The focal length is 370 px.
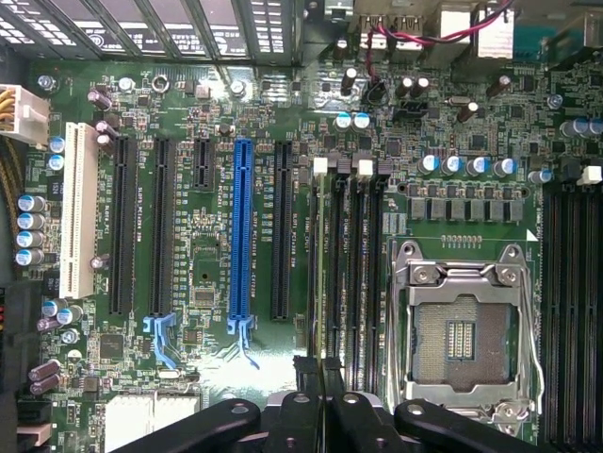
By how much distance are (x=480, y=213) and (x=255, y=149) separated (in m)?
0.122

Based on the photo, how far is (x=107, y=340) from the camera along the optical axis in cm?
19.2

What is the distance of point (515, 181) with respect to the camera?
19.8cm

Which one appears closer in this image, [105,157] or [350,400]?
[350,400]

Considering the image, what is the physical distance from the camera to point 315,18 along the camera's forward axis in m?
0.179

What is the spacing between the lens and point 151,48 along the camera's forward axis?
0.184 m

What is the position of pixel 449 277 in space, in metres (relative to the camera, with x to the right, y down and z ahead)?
(0.076, 0.024, 0.190)

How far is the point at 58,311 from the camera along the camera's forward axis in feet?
0.604

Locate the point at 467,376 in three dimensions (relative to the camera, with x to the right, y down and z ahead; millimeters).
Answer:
(87, 76, 192)

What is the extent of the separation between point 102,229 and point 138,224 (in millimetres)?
19

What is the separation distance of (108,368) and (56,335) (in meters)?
0.033

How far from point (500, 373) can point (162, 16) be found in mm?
237

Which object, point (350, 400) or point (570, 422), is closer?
point (350, 400)

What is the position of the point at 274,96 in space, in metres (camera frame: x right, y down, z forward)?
(-0.014, -0.071, 0.197)

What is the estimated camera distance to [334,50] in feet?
0.640

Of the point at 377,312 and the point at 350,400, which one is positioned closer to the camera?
the point at 350,400

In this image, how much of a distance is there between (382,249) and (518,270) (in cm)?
7.2

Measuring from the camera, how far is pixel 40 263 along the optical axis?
0.191m

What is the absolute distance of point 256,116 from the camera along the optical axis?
19.6cm

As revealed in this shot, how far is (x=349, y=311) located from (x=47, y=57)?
0.681 feet

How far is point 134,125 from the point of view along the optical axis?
0.638 feet
